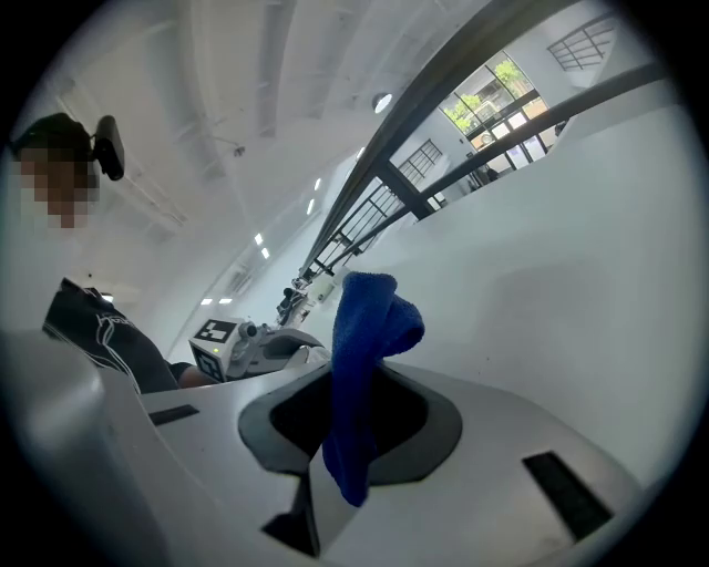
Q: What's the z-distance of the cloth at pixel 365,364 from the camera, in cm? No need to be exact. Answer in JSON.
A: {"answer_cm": 9}
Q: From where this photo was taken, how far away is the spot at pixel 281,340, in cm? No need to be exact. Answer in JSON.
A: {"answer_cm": 24}
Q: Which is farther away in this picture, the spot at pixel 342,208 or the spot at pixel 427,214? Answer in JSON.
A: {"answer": "spot at pixel 342,208"}
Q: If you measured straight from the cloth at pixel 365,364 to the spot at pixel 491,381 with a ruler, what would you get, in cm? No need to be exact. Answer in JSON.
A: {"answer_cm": 11}
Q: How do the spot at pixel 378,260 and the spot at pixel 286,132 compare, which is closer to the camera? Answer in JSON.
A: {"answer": "spot at pixel 378,260"}
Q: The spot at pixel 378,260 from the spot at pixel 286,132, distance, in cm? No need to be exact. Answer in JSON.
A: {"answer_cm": 425}
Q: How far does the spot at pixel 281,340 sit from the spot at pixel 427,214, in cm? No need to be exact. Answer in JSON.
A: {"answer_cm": 57}
